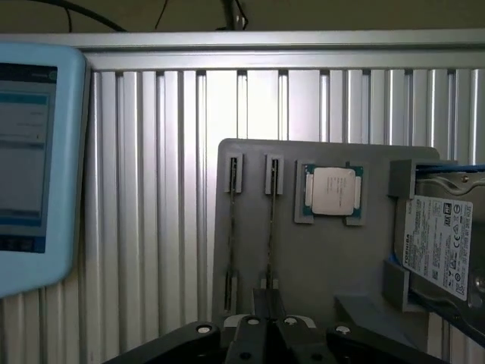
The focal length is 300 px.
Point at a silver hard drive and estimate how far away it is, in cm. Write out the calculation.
Pixel: (447, 243)
Edge pixels: (439, 172), (439, 315)
Size in the image = 315 − 172 = 143 px
Real size ≈ 10.2 cm
Depth = focal length × real size / size in the image = 300 × 10.2 / 143 = 21.4 cm
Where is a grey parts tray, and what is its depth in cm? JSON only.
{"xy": [318, 273], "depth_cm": 28.2}
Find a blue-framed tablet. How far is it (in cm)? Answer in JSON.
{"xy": [30, 152], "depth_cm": 26.1}
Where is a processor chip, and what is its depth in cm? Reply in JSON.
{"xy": [333, 189], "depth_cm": 26.6}
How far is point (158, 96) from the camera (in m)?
0.290
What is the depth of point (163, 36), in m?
0.285
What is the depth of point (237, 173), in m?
0.258
